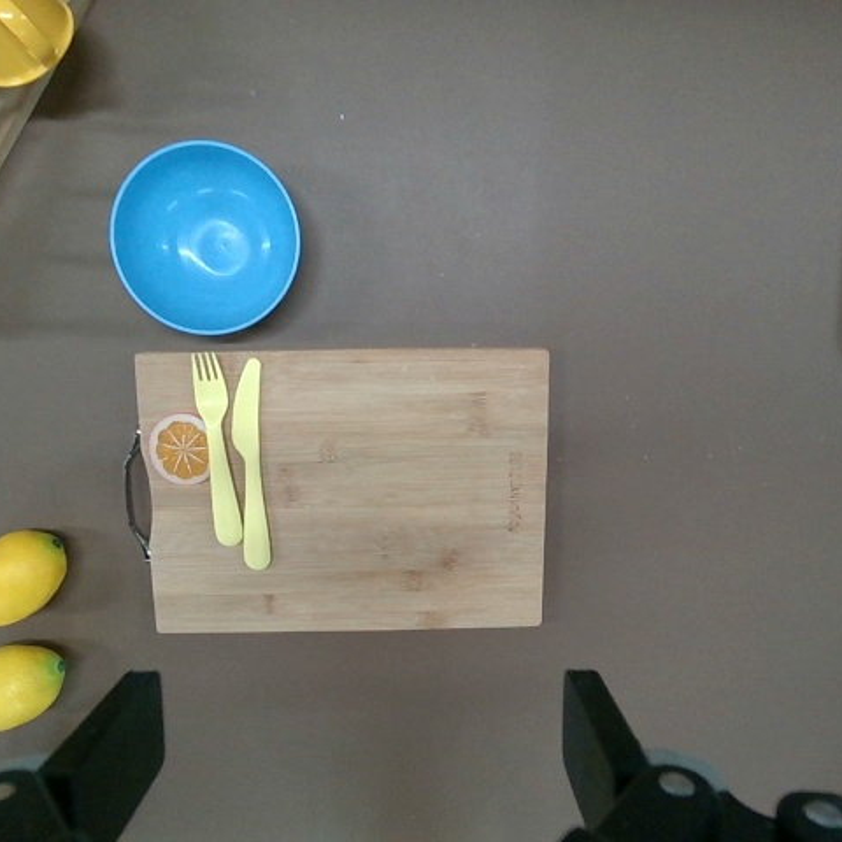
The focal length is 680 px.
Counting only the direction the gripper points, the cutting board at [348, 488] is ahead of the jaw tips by 392 millimeters.
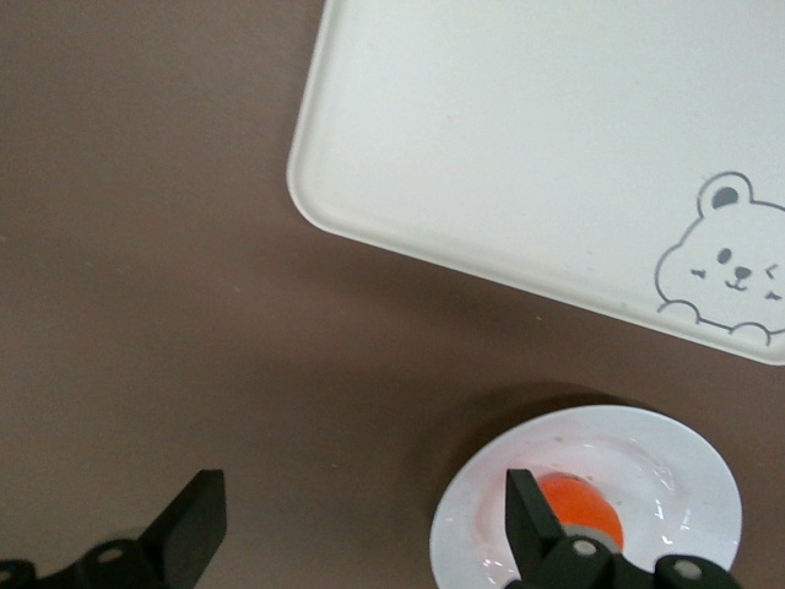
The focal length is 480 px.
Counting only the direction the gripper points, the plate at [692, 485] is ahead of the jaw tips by 167 millimeters.
